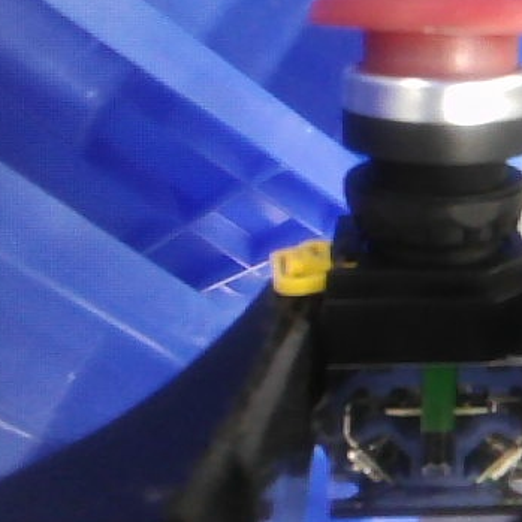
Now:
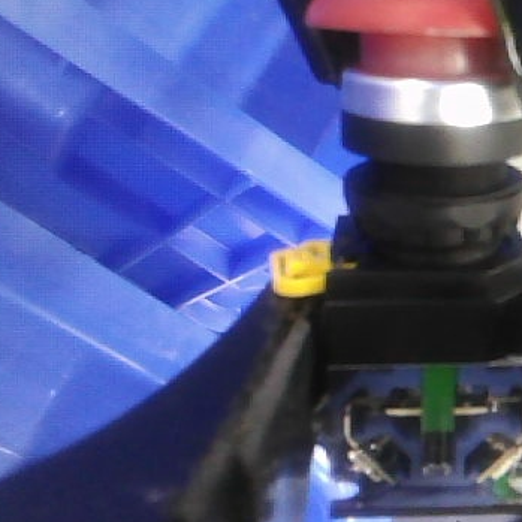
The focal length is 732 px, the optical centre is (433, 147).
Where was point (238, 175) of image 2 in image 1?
[265, 160]
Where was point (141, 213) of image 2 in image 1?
[165, 197]
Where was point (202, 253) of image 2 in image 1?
[225, 239]
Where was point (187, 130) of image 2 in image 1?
[217, 114]
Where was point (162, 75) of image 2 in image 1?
[192, 58]
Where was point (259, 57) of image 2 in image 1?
[280, 44]
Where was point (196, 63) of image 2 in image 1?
[217, 48]
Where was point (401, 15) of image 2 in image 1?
moved
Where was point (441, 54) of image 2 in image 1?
moved
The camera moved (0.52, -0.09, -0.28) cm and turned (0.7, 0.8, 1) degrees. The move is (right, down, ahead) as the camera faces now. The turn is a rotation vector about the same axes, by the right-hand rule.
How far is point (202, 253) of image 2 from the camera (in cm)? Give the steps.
Same point in image 1: (225, 239)
Lens distortion: small
Corrected for the turn = (225, 239) rotated by (-0.7, -0.8, -1) degrees = (215, 252)
Parallax in x = 215 - 202 = 13 px
Pixels from centre = 215 - 433 = -218 px
Depth = (focal length * move right - pixels from centre * move ahead) / parallax = (732 * 0.52 - (-218) * (-0.28)) / 13 = (380.64 - 61.04) / 13 = 319.6 / 13 = 24.6 cm
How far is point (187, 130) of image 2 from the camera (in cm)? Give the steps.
Same point in image 1: (217, 114)
Lens distortion: small
Corrected for the turn = (217, 114) rotated by (-0.7, -0.8, -1) degrees = (205, 127)
Parallax in x = 205 - 187 = 18 px
Pixels from centre = 205 - 433 = -228 px
Depth = (focal length * move right - pixels from centre * move ahead) / parallax = (732 * 0.52 - (-228) * (-0.28)) / 18 = (380.64 - 63.84) / 18 = 316.8 / 18 = 17.6 cm
